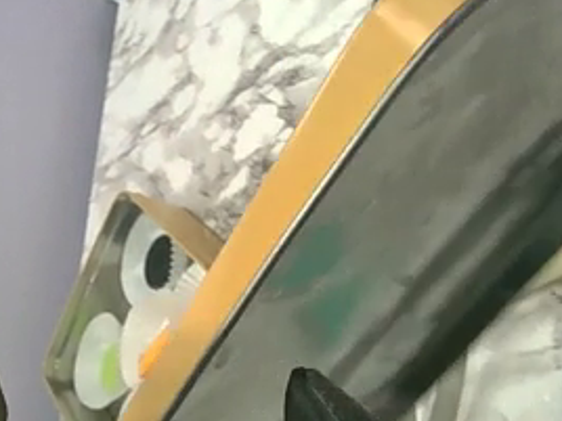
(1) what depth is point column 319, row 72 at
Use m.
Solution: That's 0.602 meters.
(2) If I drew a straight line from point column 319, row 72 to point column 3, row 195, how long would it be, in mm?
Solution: About 387 millimeters, straight-line.
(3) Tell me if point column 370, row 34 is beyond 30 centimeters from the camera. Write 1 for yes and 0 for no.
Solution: 0
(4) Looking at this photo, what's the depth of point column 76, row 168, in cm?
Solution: Looks like 88.2 centimeters.
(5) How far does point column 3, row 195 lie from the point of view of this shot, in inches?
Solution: 32.2 inches from the camera.
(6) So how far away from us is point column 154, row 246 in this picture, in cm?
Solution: It's roughly 66.6 centimeters from the lens.
